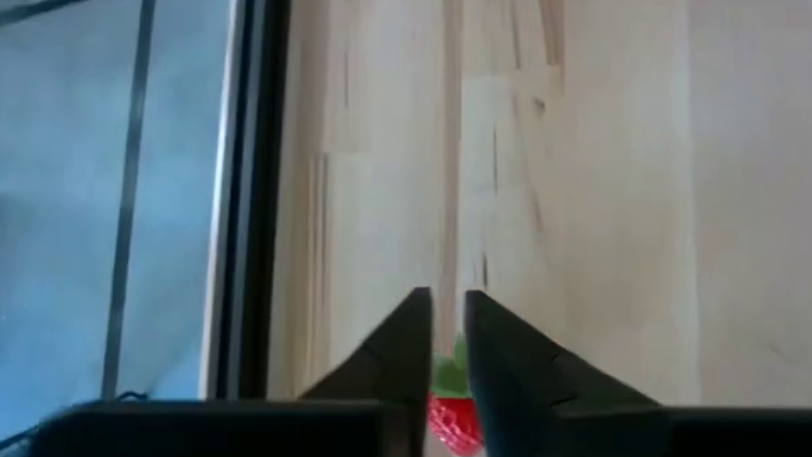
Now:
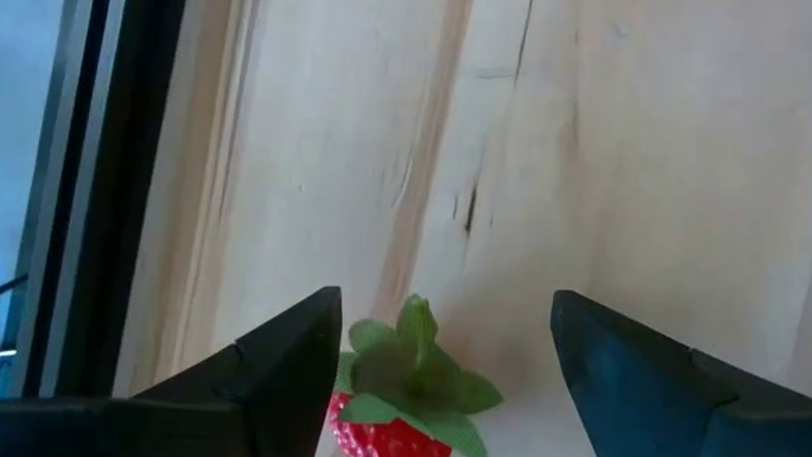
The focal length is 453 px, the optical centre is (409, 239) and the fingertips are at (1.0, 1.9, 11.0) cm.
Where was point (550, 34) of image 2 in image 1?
[510, 160]
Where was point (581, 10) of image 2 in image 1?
[525, 144]
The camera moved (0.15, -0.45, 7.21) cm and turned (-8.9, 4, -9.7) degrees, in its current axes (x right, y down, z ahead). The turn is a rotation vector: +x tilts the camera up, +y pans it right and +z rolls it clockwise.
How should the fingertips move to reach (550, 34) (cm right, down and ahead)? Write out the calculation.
Match in image 1: (510, 160)
Lens distortion: small
Without the rotation = (510, 160) rotated by (8.9, -4, 9.7) degrees = (499, 103)
Parallax in y = 103 - 34 = 69 px
Pixels from centre = 103 - 239 = -136 px
Depth = (focal length * move down - pixels from centre * move ahead) / parallax = (453 * (-0.45) - (-136) * 7.21) / 69 = (-203.85 - (-980.56)) / 69 = 776.71 / 69 = 11.3 cm
Right of the camera = (x - centre x) * depth / focal length = (550 - 409) * 11.3 / 453 = 3.5 cm
Down from the camera = (y - centre y) * depth / focal length = (34 - 239) * 11.3 / 453 = -5.1 cm
From the fingertips = (right, down, depth) - fingertips = (3.5, -5.1, 11.3) - (1.0, 1.9, 11.0) = (2.5, -7.0, 0.3) cm
Between the fingers? no
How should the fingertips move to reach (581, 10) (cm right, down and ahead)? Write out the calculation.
Match in image 1: (525, 144)
Lens distortion: small
Without the rotation = (525, 144) rotated by (8.9, -4, 9.7) degrees = (517, 89)
Parallax in y = 89 - 10 = 79 px
Pixels from centre = 89 - 239 = -150 px
Depth = (focal length * move down - pixels from centre * move ahead) / parallax = (453 * (-0.45) - (-150) * 7.21) / 79 = (-203.85 - (-1081.5)) / 79 = 877.65 / 79 = 11.1 cm
Right of the camera = (x - centre x) * depth / focal length = (581 - 409) * 11.1 / 453 = 4.2 cm
Down from the camera = (y - centre y) * depth / focal length = (10 - 239) * 11.1 / 453 = -5.6 cm
From the fingertips = (right, down, depth) - fingertips = (4.2, -5.6, 11.1) - (1.0, 1.9, 11.0) = (3.2, -7.5, 0.1) cm
Between the fingers? no
